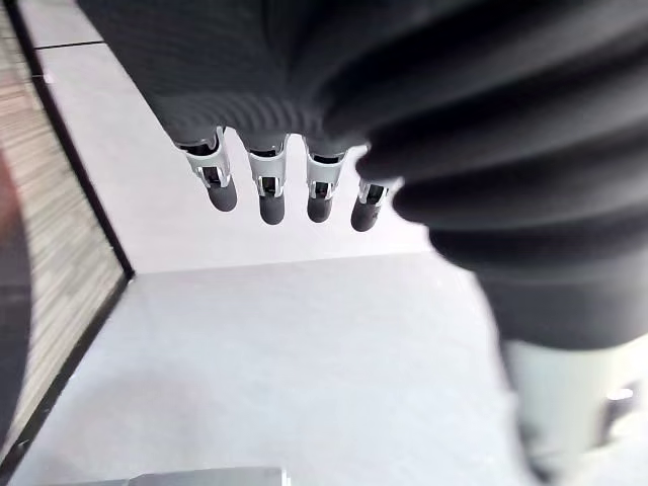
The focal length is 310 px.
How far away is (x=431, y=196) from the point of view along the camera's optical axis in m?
0.086

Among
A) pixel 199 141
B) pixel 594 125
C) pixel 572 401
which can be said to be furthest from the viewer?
pixel 199 141

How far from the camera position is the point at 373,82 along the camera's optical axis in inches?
2.51

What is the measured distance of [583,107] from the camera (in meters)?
0.061

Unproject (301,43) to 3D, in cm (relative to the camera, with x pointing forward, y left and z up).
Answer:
(6.1, 0.6, 4.2)

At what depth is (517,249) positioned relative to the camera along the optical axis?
0.085 metres

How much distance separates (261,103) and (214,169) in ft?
0.281

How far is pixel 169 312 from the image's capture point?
2.981ft

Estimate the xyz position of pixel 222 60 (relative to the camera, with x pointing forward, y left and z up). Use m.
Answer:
(0.071, 0.026, 0.044)

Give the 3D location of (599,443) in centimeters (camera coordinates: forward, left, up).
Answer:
(9.3, -8.2, -5.9)

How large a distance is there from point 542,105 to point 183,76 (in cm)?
8.3

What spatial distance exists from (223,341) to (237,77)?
2.906ft

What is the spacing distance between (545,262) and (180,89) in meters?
0.108

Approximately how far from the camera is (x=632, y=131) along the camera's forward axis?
0.207 ft

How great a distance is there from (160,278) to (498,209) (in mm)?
1083

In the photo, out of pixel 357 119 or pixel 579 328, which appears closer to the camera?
pixel 357 119

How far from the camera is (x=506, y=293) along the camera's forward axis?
0.106 meters

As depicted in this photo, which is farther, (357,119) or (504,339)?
(504,339)

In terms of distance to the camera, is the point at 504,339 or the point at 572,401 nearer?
the point at 572,401

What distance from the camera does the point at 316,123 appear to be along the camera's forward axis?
0.085 meters

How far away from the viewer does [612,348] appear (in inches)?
2.97

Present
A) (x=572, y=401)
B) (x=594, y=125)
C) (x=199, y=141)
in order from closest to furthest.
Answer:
(x=594, y=125) < (x=572, y=401) < (x=199, y=141)
